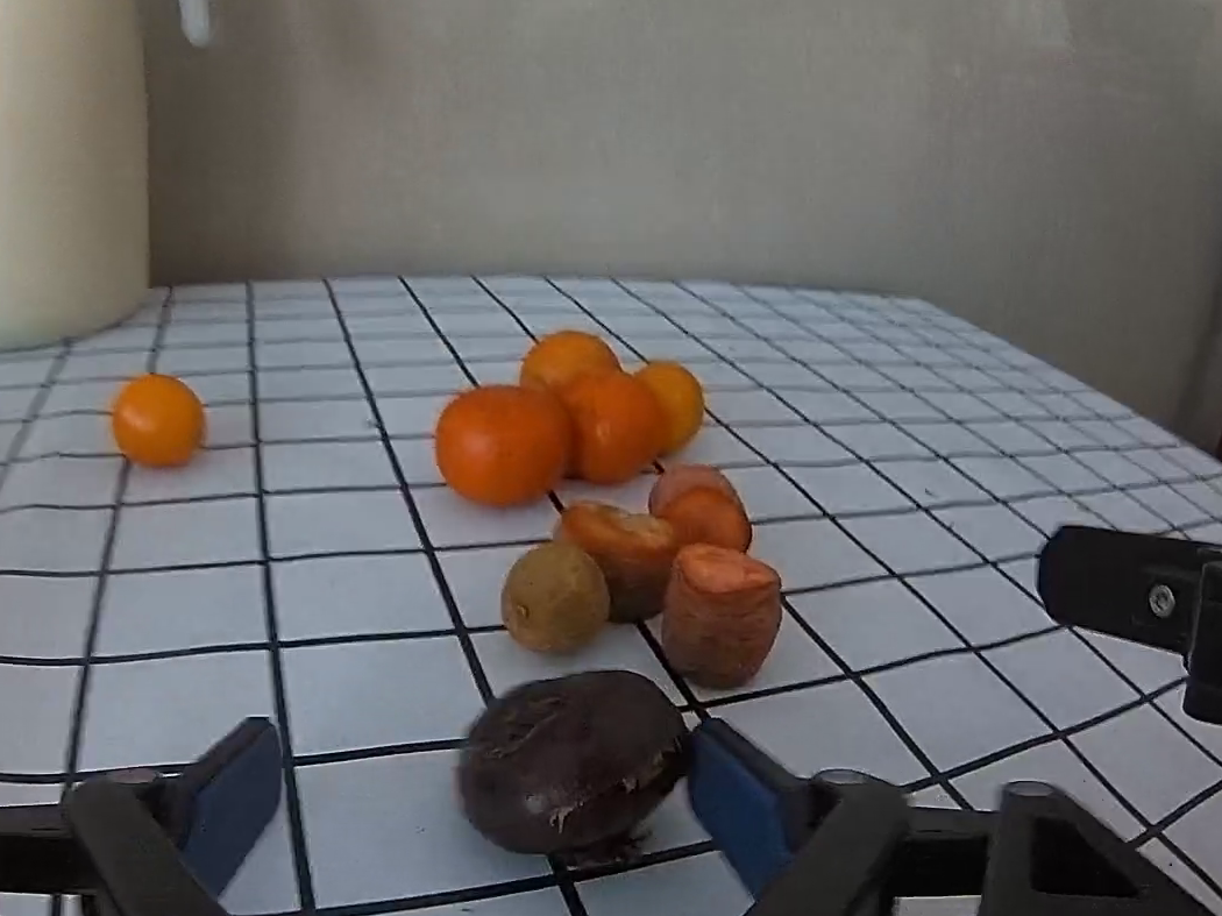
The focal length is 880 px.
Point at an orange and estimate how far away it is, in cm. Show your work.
Location: (503, 442)
Opposite edges: (435, 446), (569, 446)
Span in the image = 569 − 435 = 134 px
Real span ≈ 4.1 cm
Distance = focal length × real span ÷ span in the image = 880 × 4.1 ÷ 134 = 26.9 cm
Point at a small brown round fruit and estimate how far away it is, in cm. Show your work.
Location: (555, 601)
Opposite edges: (555, 541), (555, 653)
Span in the image = 653 − 541 = 112 px
Real span ≈ 2.6 cm
Distance = focal length × real span ÷ span in the image = 880 × 2.6 ÷ 112 = 20.4 cm
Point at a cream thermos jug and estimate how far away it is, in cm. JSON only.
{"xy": [25, 75], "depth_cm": 32.5}
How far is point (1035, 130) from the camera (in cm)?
62.9
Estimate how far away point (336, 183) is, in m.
0.522
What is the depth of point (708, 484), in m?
0.247
